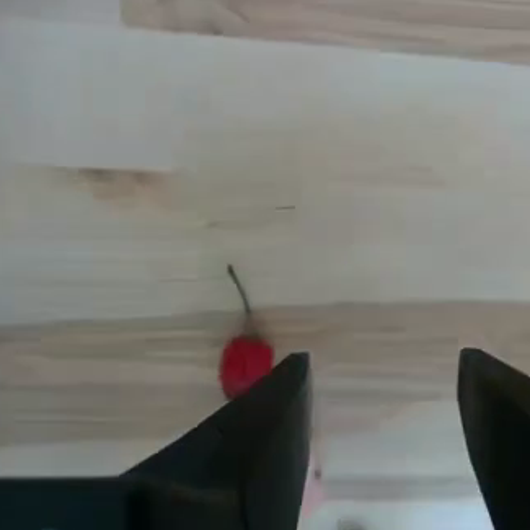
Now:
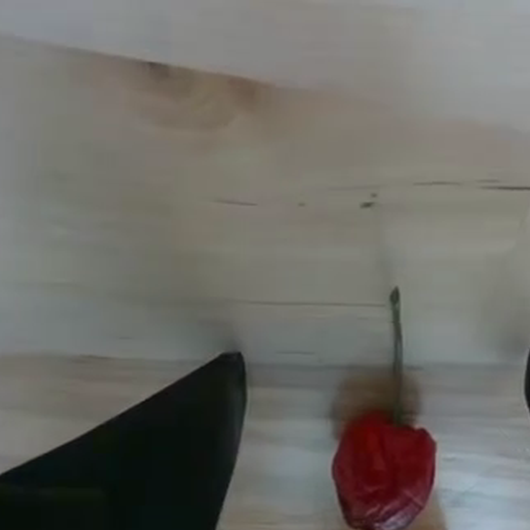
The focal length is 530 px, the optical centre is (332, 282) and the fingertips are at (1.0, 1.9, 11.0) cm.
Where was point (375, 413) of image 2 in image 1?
[238, 336]
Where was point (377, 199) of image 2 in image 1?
[217, 222]
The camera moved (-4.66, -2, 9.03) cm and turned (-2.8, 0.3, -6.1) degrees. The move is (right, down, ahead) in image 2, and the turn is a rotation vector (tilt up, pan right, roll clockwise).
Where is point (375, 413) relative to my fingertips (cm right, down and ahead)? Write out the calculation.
Match in image 1: (238, 336)
Lens distortion: small
Without the rotation = (238, 336) rotated by (2.8, -0.3, 6.1) degrees = (232, 300)
Shift in x = 232 - 375 = -143 px
Pixels from centre = 232 - 332 = -100 px
Depth = (focal length × move right - pixels from centre × move ahead) / shift = (530 × (-4.66) - (-100) × 9.03) / (-143) = (-2469.8 - (-903)) / (-143) = -1566.8 / (-143) = 11.0 cm
Right of the camera = (x - centre x) × depth / focal length = (375 - 332) × 11.0 / 530 = 0.9 cm
Down from the camera = (y - centre y) × depth / focal length = (413 - 282) × 11.0 / 530 = 2.7 cm
From the fingertips = (right, down, depth) - fingertips = (0.9, 2.7, 11.0) - (1.0, 1.9, 11.0) = (-0.1, 0.8, 0.0) cm
Is that point where the fingertips would close? yes
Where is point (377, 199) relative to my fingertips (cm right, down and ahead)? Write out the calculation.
Match in image 1: (217, 222)
Lens distortion: small
Without the rotation = (217, 222) rotated by (2.8, -0.3, 6.1) degrees = (222, 183)
Shift in x = 222 - 377 = -155 px
Pixels from centre = 222 - 332 = -110 px
Depth = (focal length × move right - pixels from centre × move ahead) / shift = (530 × (-4.66) - (-110) × 9.03) / (-155) = (-2469.8 - (-993.3)) / (-155) = -1476.5 / (-155) = 9.5 cm
Right of the camera = (x - centre x) × depth / focal length = (377 - 332) × 9.5 / 530 = 0.8 cm
Down from the camera = (y - centre y) × depth / focal length = (199 - 282) × 9.5 / 530 = -1.5 cm
From the fingertips = (right, down, depth) - fingertips = (0.8, -1.5, 9.5) - (1.0, 1.9, 11.0) = (-0.2, -3.4, -1.5) cm
Is that point where the fingertips would close? no
